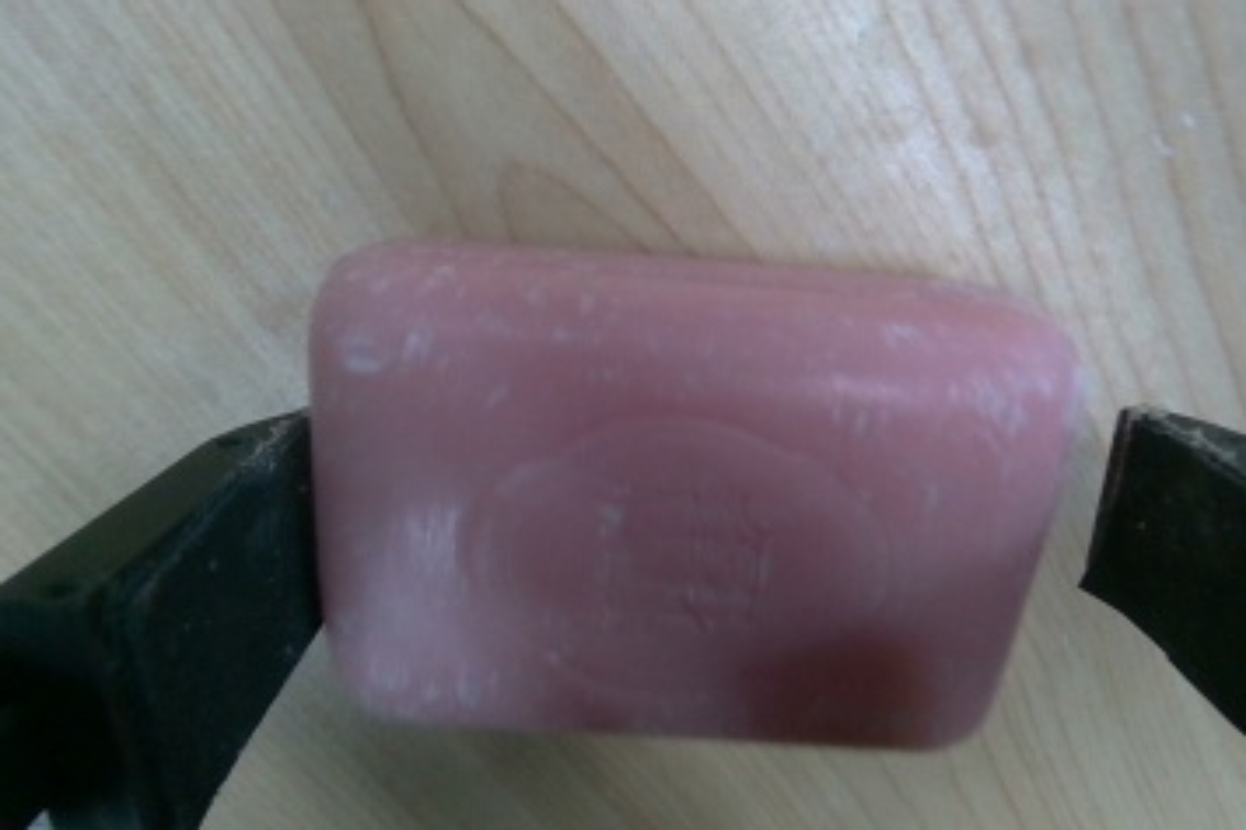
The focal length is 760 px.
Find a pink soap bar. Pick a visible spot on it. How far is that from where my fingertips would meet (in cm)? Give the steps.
Where the fingertips would meet: pixel (734, 453), depth ≈ 11.2 cm
Pink soap bar: pixel (687, 471), depth ≈ 6.7 cm
Ahead = object depth − fingertip depth = 6.7 − 11.2 = -4.5 cm
Right of the fingertips ≈ -0.8 cm
Down from the fingertips ≈ -0.1 cm
Straight-line distance = √(ahead² + right² + down²) = √((-4.5)² + (-0.8)² + (-0.1)²) = 4.6 cm
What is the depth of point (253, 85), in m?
0.09
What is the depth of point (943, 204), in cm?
9.4
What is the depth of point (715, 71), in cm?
8.9
